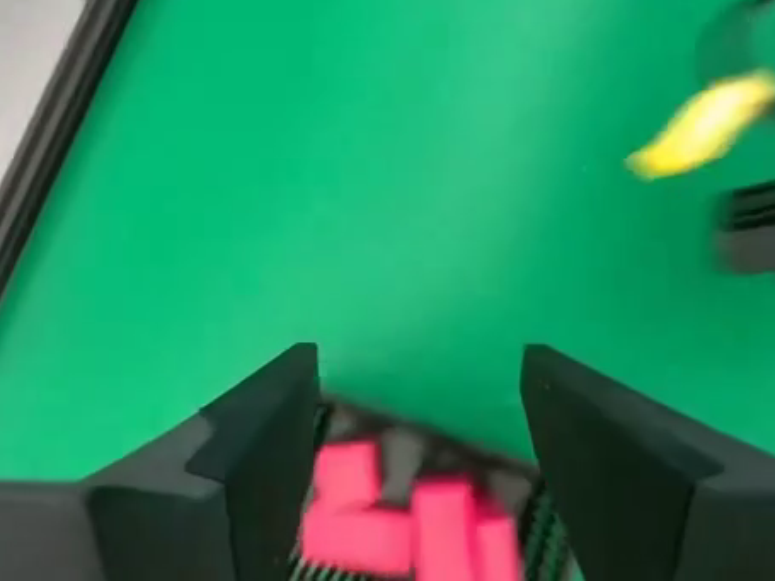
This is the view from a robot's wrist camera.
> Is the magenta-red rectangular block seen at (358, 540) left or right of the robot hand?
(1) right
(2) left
(2)
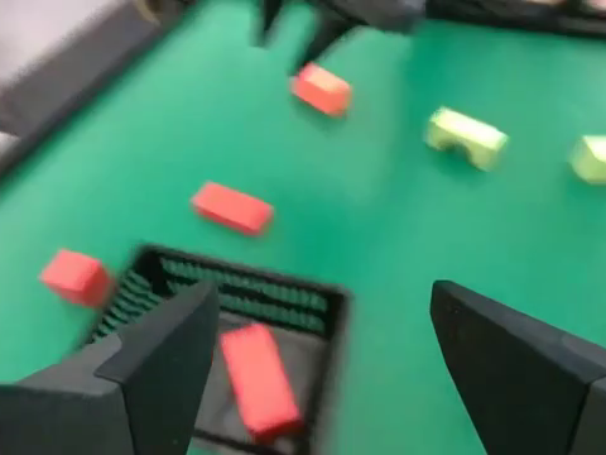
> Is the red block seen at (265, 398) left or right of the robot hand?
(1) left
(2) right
(1)
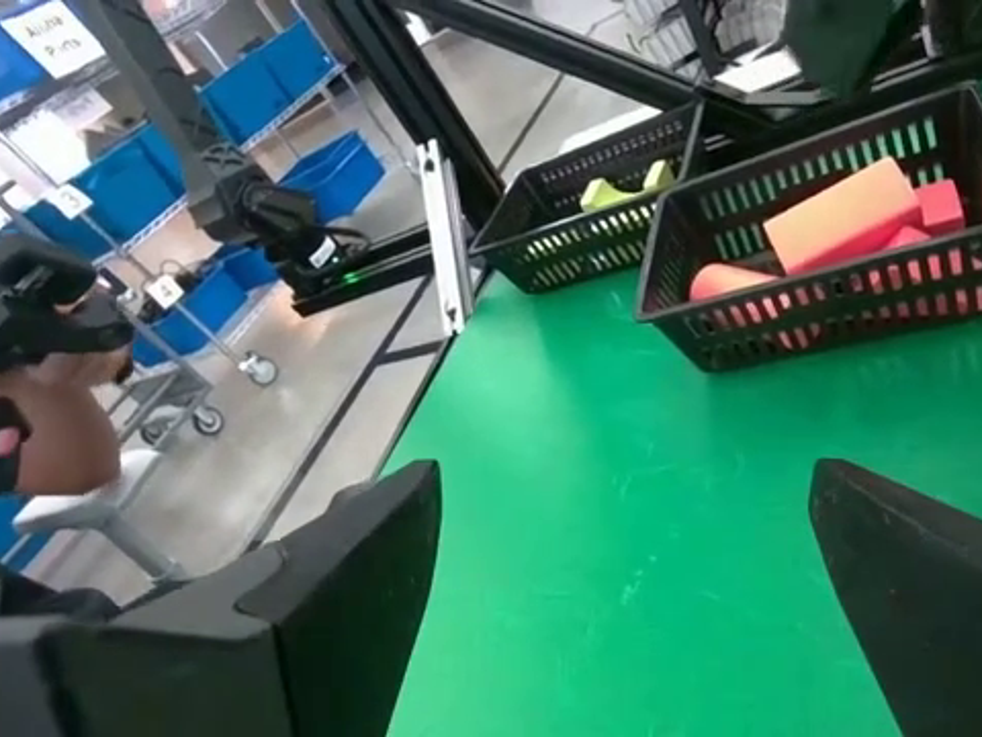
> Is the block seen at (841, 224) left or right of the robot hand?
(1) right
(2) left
(1)
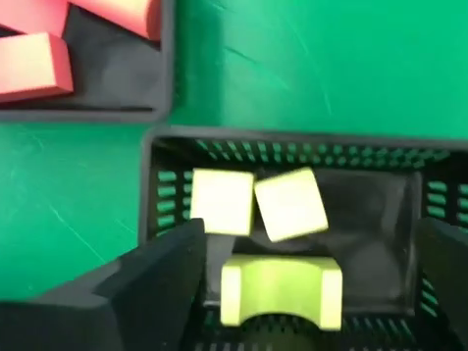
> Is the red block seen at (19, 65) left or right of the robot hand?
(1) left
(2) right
(1)
